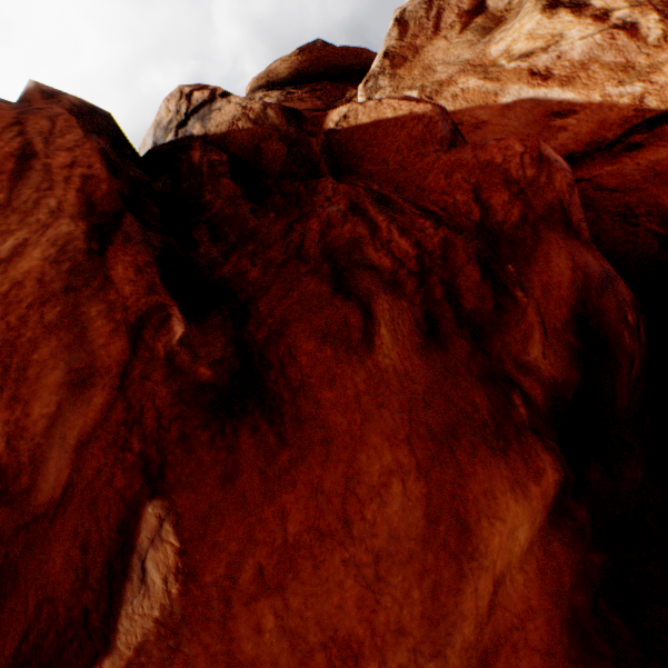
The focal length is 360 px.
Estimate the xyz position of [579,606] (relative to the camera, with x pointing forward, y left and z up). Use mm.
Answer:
(2477, -1665, -1846)

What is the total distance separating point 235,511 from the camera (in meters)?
1.82

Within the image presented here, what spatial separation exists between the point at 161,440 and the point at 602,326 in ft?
14.9

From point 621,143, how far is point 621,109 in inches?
31.6

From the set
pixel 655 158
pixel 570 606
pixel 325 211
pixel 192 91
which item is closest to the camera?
pixel 570 606

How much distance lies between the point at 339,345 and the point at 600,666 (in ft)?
8.11

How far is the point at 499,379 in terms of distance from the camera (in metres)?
3.21

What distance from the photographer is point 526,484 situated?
256cm

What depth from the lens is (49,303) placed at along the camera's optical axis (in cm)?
255

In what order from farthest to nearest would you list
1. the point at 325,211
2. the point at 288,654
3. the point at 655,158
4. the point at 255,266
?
the point at 655,158, the point at 325,211, the point at 255,266, the point at 288,654

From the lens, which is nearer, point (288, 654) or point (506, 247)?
point (288, 654)

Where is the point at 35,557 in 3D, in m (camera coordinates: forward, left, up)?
(2.14, 1.82, -1.35)

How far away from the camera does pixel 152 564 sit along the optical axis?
5.80 ft

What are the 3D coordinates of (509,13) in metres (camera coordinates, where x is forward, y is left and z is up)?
(8.05, -3.98, 7.28)

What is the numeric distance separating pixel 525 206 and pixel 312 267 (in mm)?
2794

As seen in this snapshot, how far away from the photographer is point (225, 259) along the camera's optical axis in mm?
3942

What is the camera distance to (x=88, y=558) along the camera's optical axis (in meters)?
1.93

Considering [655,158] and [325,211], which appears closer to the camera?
[325,211]

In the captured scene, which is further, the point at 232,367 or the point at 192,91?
the point at 192,91

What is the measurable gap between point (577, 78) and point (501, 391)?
7.64 metres

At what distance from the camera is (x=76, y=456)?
7.16ft

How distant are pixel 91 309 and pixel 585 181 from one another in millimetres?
8036

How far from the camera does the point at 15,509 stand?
2310mm
